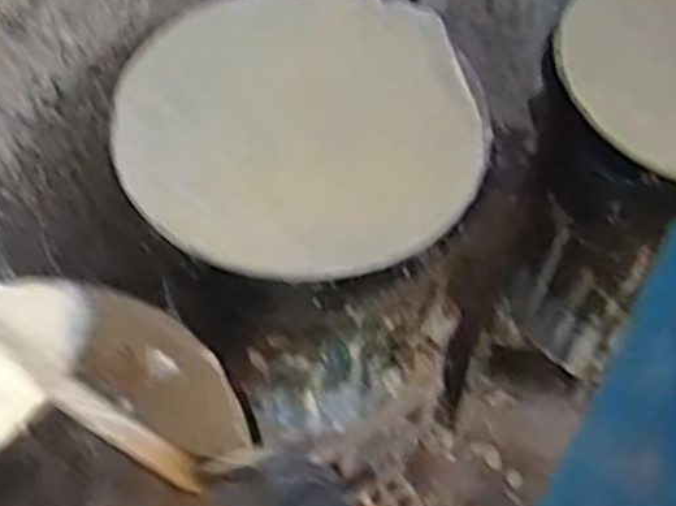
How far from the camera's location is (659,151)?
0.928 m

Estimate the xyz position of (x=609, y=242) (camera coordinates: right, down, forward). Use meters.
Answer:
(0.314, -0.011, 1.025)

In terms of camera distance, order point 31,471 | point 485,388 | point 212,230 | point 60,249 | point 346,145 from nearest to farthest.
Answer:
1. point 31,471
2. point 212,230
3. point 346,145
4. point 60,249
5. point 485,388

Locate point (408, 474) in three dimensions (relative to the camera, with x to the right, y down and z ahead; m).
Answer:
(0.129, 0.401, 1.559)

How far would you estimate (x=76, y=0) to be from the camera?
3.445 feet

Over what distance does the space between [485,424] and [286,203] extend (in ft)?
2.788

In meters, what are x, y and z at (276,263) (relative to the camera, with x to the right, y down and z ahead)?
(-0.058, 0.010, 0.805)

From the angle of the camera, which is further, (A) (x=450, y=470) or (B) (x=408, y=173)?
(A) (x=450, y=470)

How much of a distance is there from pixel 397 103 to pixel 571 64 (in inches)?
7.53

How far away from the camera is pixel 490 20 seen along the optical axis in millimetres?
1612

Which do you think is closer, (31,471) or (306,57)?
(31,471)

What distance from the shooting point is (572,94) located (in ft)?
3.103

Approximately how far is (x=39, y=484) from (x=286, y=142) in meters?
0.419

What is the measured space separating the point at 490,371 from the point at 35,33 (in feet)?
2.825

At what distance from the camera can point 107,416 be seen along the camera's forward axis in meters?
0.689

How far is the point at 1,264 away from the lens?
3.845ft

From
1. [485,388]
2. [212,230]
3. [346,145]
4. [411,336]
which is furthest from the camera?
[485,388]

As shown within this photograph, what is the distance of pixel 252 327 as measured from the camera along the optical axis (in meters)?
0.934

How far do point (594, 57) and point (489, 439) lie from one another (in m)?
0.849

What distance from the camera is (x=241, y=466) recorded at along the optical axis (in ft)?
2.087

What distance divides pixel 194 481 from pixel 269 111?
0.430 m

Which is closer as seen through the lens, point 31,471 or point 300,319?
point 31,471

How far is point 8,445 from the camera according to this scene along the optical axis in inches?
26.65
